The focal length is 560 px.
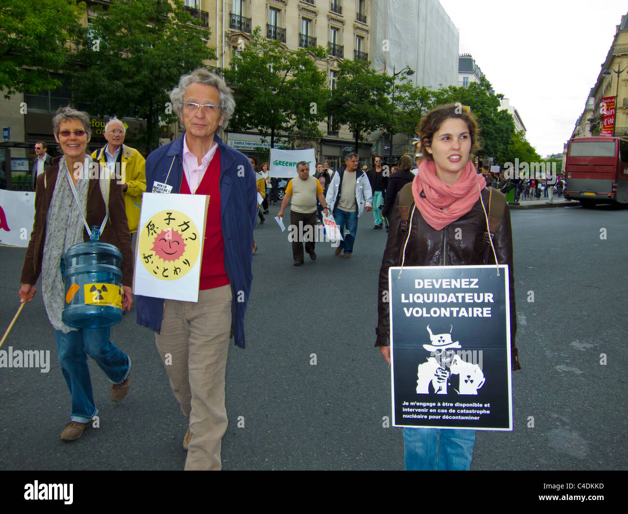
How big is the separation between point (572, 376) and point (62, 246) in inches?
147

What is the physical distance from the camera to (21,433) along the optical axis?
10.9ft

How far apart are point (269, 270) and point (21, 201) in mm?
3563

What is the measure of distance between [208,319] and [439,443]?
1.23m

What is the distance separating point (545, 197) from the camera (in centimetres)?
4581

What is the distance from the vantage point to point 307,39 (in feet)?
126

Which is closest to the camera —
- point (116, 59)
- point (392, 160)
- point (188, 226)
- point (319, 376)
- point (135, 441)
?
point (188, 226)

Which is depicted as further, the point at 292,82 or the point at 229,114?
the point at 292,82

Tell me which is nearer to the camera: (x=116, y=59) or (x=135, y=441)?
(x=135, y=441)

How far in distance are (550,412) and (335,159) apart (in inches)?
1541

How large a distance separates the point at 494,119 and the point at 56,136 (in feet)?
194

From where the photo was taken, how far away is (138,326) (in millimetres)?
5426

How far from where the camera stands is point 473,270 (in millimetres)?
2188

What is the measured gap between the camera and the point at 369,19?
43188mm

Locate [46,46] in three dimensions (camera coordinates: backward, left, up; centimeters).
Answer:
(-2003, 964, 758)

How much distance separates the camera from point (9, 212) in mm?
7359

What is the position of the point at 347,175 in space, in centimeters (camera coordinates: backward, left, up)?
(-1027, -61, 150)

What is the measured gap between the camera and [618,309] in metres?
6.42

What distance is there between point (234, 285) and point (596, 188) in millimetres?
28215

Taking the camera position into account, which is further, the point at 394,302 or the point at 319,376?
the point at 319,376

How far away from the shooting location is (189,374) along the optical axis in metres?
2.85

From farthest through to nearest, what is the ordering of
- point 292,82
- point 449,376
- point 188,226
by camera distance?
1. point 292,82
2. point 188,226
3. point 449,376

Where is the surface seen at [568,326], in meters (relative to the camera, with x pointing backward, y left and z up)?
(-5.71, -2.62, -0.71)
